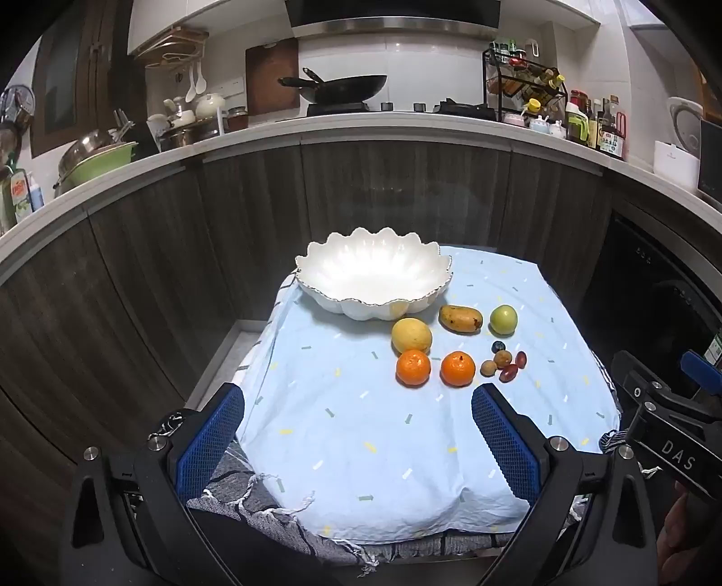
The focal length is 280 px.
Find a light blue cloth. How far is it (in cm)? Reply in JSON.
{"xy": [395, 462], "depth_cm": 26.0}
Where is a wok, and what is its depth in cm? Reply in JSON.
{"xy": [349, 90], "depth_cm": 71.3}
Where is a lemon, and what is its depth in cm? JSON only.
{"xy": [409, 332], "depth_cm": 36.6}
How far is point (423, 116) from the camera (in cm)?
56.2
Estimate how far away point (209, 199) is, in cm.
78.2
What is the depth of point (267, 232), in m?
0.843
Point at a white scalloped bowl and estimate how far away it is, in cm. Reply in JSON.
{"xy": [364, 275], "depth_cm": 56.5}
